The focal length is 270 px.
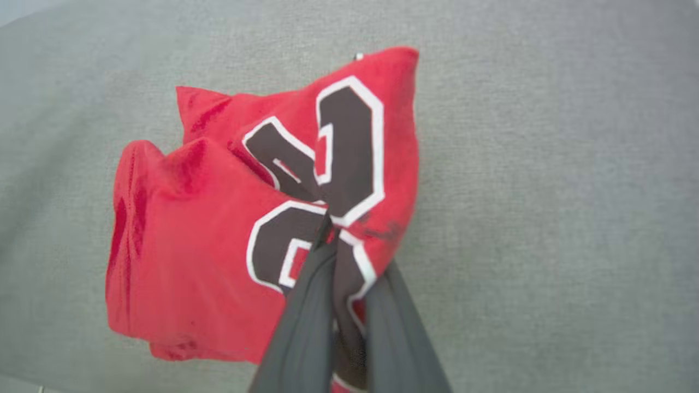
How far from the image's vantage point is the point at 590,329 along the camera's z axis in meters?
0.148

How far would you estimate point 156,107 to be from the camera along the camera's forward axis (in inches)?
9.47

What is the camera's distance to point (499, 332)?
0.157m

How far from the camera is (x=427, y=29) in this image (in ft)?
0.717

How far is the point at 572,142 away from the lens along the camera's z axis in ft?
0.576

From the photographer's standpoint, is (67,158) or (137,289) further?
(67,158)

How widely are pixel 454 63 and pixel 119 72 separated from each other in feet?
1.081

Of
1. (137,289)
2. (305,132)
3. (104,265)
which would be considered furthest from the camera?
(104,265)

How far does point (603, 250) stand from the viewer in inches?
6.17

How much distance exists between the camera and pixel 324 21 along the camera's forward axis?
240mm

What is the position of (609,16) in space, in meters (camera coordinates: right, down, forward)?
(0.207, -0.139, 0.198)

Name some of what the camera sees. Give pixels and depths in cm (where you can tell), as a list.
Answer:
- red shirt (190, 245)
- grey cushion (545, 164): 17.4 cm

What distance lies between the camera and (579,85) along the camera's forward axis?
185 mm

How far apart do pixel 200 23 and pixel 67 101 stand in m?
0.167

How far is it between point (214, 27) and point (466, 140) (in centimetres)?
26.7

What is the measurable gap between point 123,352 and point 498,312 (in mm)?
271

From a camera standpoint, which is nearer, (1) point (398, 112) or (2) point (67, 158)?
(1) point (398, 112)

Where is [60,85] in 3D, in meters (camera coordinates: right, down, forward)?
(-0.327, -0.121, 0.285)
